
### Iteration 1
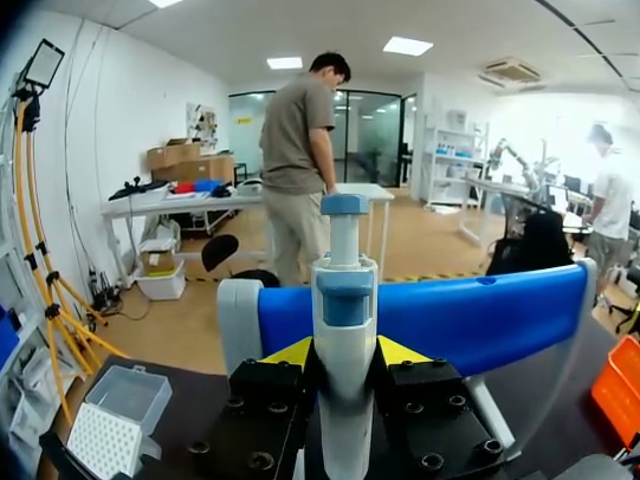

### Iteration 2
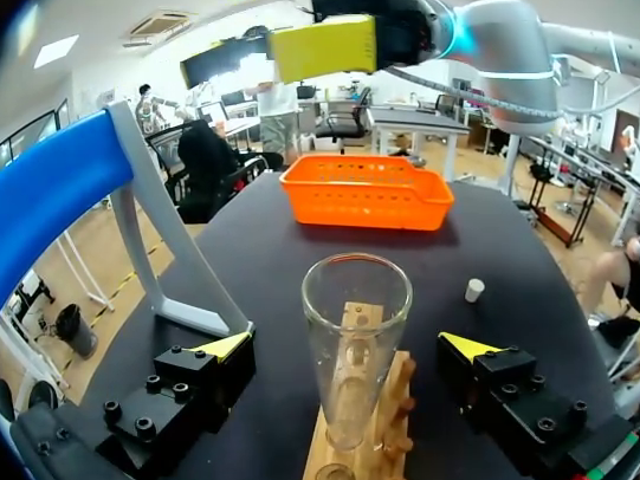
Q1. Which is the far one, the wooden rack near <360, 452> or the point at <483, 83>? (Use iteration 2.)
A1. the point at <483, 83>

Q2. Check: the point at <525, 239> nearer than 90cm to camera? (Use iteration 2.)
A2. yep

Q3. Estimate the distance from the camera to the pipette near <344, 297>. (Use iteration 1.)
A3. Depth: 9cm.

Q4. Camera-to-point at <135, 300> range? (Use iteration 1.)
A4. 169cm, roughly.

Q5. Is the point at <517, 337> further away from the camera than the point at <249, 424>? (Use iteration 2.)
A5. yep

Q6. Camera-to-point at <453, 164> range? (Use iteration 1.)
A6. 389cm or so.

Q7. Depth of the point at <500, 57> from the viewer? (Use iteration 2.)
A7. About 16cm from the camera.

